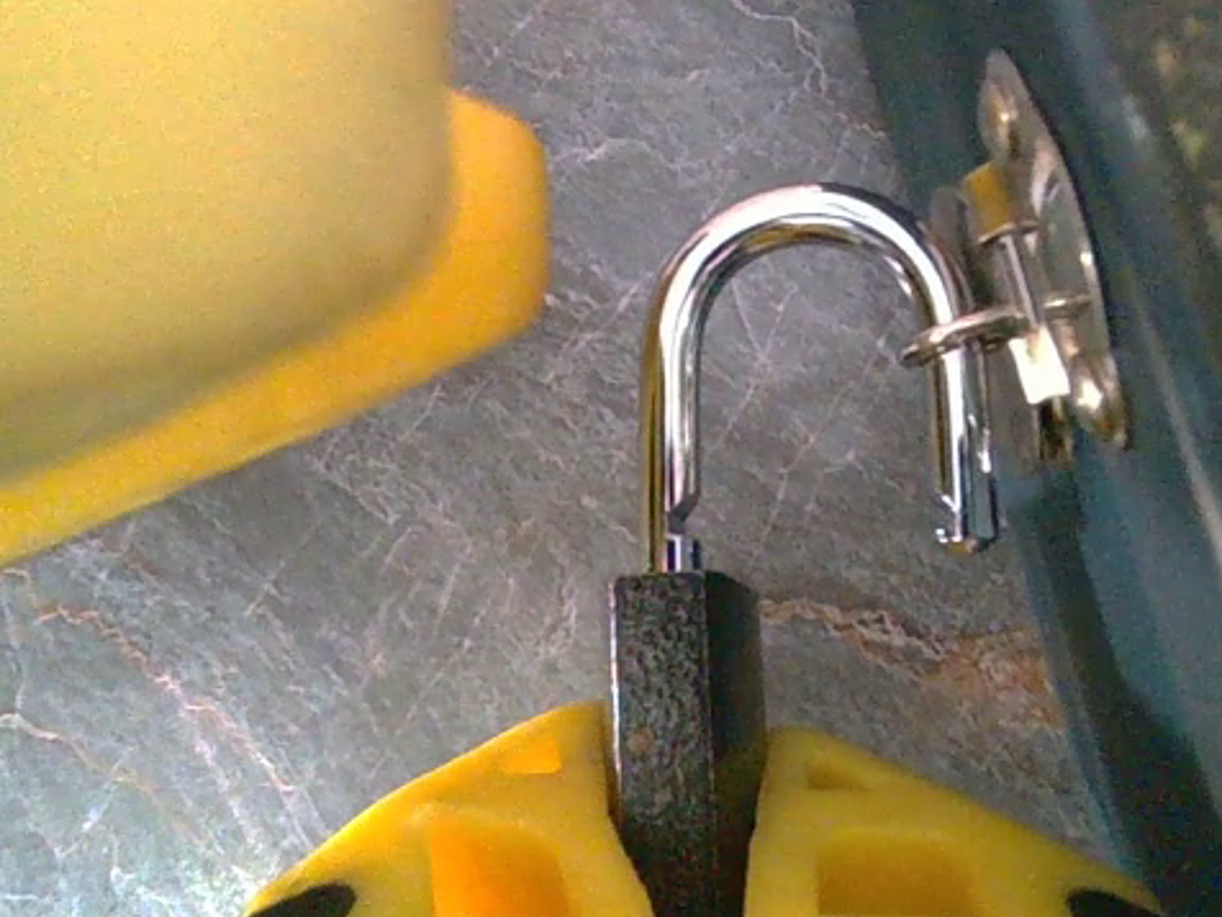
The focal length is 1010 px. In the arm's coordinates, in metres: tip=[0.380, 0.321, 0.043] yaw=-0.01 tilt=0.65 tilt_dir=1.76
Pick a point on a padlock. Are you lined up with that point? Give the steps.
Padlock: pixel (686, 720)
Spot straight below the gripper: (712, 777)
Gap right in the picture ~ 0.001 m
Gap up in the picture ~ 0.007 m
Picture right, in the arm's axes = (cos(yaw), sin(yaw)) = (cos(-0.01), sin(-0.01)) = (1.000, -0.010)
Picture up, in the arm's axes = (-sin(yaw), cos(yaw)) = (0.010, 1.000)
Move = gap right * picture right + gap up * picture up = 0.001 * (1.000, -0.010) + 0.007 * (0.010, 1.000) = (0.001, 0.007) m
Target = tip + move = (0.380, 0.321) + (0.001, 0.007) = (0.381, 0.328) m
Length of the move = sqrt(0.001**2 + 0.007**2) = 0.007 m
Lined up (within 0.02 m)? 0.007 < 0.02, so yes
